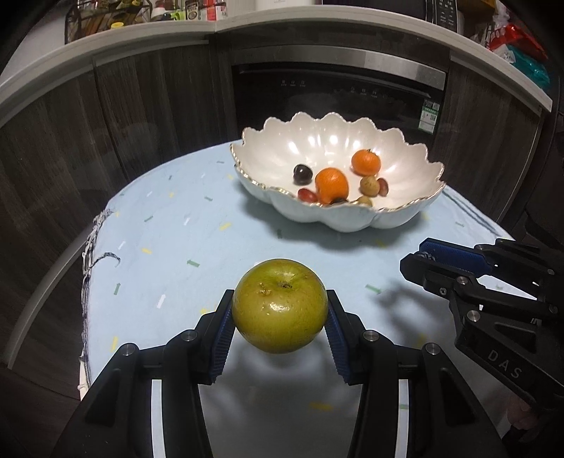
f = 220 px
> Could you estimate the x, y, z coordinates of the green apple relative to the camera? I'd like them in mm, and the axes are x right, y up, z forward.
[0, -29, 86]
